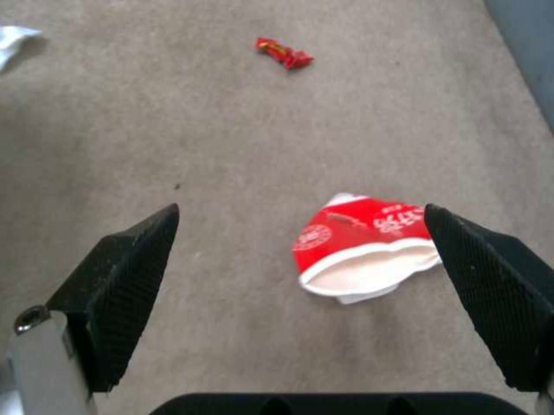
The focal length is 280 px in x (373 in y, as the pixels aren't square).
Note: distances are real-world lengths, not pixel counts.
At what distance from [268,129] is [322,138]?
6.6 centimetres

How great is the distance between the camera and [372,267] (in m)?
0.262

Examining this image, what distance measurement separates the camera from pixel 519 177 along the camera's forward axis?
14.30 inches

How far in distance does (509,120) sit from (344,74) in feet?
0.820

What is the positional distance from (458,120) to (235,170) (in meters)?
0.320

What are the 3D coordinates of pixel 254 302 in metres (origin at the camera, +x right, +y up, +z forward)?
(-0.021, -0.064, 0.252)

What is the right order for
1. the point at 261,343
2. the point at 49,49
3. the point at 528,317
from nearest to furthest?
the point at 528,317 → the point at 261,343 → the point at 49,49

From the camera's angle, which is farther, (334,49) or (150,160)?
(334,49)

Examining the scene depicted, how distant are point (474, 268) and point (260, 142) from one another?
261 millimetres

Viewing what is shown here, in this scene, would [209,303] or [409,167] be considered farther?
[409,167]

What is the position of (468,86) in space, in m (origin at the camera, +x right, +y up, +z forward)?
(0.295, 0.142, 0.429)

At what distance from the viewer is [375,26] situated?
461 millimetres

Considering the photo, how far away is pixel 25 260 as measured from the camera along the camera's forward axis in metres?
0.240

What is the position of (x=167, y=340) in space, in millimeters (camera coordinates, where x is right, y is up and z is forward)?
(-91, -82, 230)

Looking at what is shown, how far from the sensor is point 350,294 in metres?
0.258

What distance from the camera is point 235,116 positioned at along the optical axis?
339mm

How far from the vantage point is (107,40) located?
1.190ft

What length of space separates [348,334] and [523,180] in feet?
0.984

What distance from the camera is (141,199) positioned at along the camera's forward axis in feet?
0.911

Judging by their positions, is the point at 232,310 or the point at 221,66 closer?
the point at 232,310

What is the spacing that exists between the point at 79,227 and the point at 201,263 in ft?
0.381

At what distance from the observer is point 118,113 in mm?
317

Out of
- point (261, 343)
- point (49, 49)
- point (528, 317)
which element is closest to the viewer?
point (528, 317)
